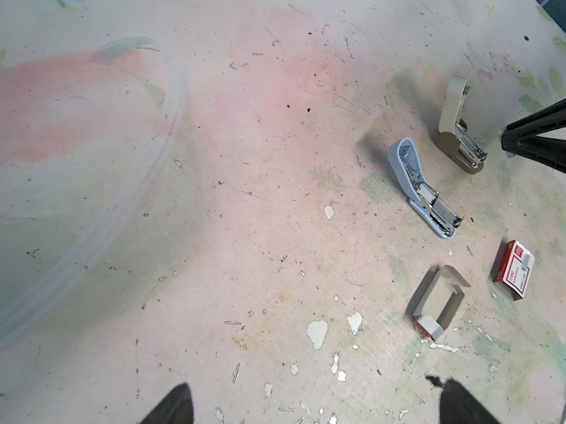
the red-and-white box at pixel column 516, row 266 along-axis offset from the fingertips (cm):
21
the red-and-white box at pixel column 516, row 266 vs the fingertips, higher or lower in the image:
higher
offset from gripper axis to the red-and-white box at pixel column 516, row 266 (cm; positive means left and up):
(-22, -11)
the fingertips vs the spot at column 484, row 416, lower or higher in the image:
higher
